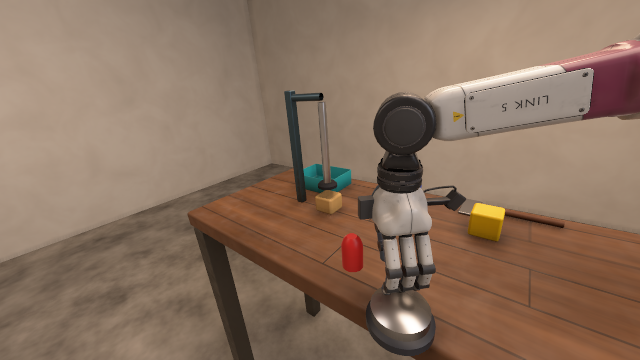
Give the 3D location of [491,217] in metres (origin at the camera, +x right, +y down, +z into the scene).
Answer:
(0.365, 0.080, 0.523)

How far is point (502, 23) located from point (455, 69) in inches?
16.40

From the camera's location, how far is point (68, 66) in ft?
7.219

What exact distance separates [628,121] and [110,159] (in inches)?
171.28

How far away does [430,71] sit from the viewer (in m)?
2.298

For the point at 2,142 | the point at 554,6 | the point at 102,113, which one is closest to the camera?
the point at 554,6

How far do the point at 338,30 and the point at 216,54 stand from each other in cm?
162.7

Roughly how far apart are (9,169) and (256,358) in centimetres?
260.8

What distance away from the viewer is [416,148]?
287 mm

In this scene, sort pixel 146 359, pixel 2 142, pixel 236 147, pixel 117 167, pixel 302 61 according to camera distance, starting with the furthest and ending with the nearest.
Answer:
pixel 236 147 → pixel 302 61 → pixel 117 167 → pixel 2 142 → pixel 146 359

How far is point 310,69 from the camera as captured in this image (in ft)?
10.243

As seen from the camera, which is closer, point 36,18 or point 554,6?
point 554,6

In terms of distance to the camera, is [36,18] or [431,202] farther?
[36,18]

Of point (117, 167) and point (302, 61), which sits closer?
point (117, 167)

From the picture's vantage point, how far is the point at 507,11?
185.1cm

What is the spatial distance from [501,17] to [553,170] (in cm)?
127.4

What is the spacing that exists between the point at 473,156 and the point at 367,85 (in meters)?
1.302

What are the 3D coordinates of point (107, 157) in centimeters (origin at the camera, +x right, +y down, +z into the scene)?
(-217.9, -23.1, 251.8)

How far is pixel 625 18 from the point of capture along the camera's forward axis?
1537mm

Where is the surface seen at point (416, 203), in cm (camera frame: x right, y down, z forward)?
(12.5, 3.0, 31.8)

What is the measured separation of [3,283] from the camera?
6.013 feet

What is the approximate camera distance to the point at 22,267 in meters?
2.000

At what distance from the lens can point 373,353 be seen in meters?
1.159
